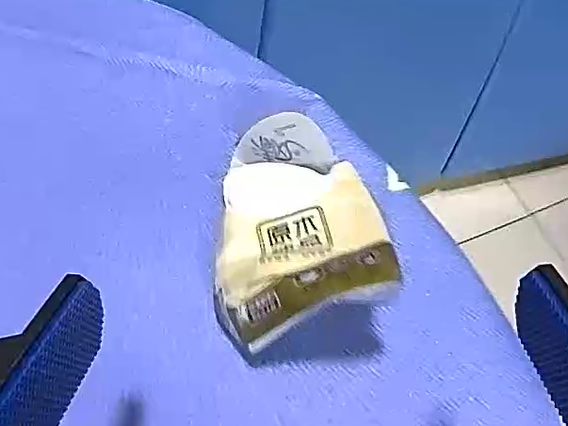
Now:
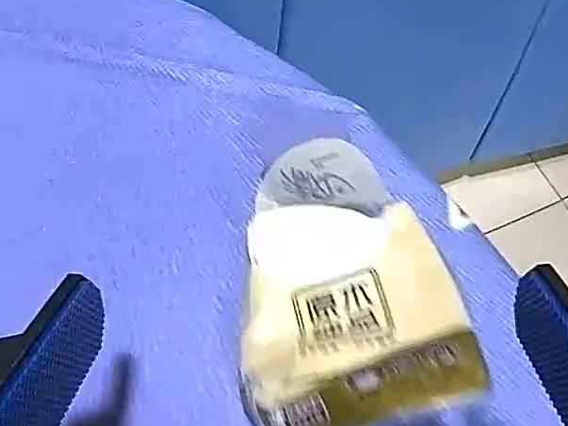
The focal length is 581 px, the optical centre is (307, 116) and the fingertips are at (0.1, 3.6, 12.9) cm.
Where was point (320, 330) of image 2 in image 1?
[277, 249]
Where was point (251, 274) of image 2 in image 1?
[225, 214]
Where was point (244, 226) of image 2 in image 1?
[221, 180]
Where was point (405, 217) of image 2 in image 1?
[347, 172]
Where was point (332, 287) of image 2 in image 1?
[288, 220]
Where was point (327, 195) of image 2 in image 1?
[286, 157]
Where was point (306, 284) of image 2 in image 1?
[268, 218]
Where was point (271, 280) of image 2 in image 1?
[241, 217]
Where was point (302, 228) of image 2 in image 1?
[266, 179]
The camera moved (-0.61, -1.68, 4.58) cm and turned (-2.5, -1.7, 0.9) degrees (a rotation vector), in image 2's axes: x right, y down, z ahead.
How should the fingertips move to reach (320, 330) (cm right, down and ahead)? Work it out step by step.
In image 1: (277, 249)
Lens distortion: small
Without the rotation = (277, 249) rotated by (2.5, 1.7, -0.9) degrees = (296, 223)
Parallax in y = 223 - 330 = -107 px
Pixels from centre = 223 - 116 = 107 px
Depth = (focal length · move down - pixels from centre · move ahead) / parallax = (581 · (-1.68) - 107 · 4.58) / (-107) = (-976.08 - 490.06) / (-107) = -1466.14 / (-107) = 13.7 cm
Right of the camera ≈ 0.3 cm
Down from the camera ≈ 5.3 cm
From the fingertips = (right, down, depth) - fingertips = (0.3, 5.3, 13.7) - (0.1, 3.6, 12.9) = (0.2, 1.7, 0.8) cm
If I closed now, would that point be between the fingertips? maybe
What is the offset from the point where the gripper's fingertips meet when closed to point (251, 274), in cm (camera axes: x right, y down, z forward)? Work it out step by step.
In image 1: (225, 214)
Lens distortion: small
Without the rotation = (225, 214) rotated by (2.5, 1.7, -0.9) degrees = (244, 189)
Parallax in y = 189 - 274 = -85 px
Pixels from centre = 189 - 116 = 73 px
Depth = (focal length · move down - pixels from centre · move ahead) / parallax = (581 · (-1.68) - 73 · 4.58) / (-85) = (-976.08 - 334.34) / (-85) = -1310.42 / (-85) = 15.4 cm
Right of the camera = (x - centre x) · depth / focal length = (251 - 307) · 15.4 / 581 = -1.5 cm
Down from the camera = (y - centre y) · depth / focal length = (274 - 116) · 15.4 / 581 = 4.2 cm
From the fingertips = (right, down, depth) - fingertips = (-1.5, 4.2, 15.4) - (0.1, 3.6, 12.9) = (-1.6, 0.6, 2.5) cm
If I closed now, would that point be between the fingertips? no
